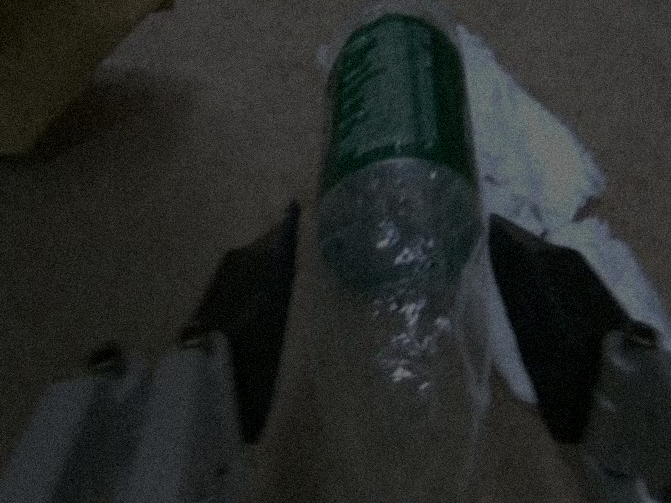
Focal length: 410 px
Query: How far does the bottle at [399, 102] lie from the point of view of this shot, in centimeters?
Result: around 12.8 centimeters
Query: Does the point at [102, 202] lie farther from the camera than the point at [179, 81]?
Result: no
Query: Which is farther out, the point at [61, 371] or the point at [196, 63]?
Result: the point at [196, 63]
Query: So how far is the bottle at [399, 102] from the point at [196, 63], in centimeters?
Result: around 16.5 centimeters
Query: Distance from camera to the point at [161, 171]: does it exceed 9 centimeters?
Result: yes
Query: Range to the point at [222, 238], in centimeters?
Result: around 19.8 centimeters
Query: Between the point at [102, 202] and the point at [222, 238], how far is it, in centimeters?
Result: around 5.8 centimeters
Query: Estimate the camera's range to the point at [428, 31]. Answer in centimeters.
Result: around 14.1 centimeters
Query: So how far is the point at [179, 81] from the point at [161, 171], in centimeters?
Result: around 5.2 centimeters
